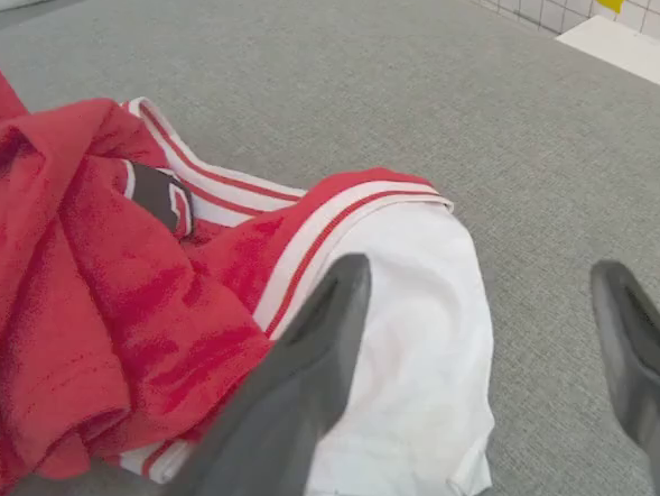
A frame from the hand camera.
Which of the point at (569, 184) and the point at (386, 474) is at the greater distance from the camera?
The point at (569, 184).
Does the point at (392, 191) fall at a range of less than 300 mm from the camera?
Yes.
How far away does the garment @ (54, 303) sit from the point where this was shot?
182 mm.
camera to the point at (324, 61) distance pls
380 mm.
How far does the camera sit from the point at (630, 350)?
78 mm.
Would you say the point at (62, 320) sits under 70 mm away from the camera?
No.
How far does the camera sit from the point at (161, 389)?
193 mm.
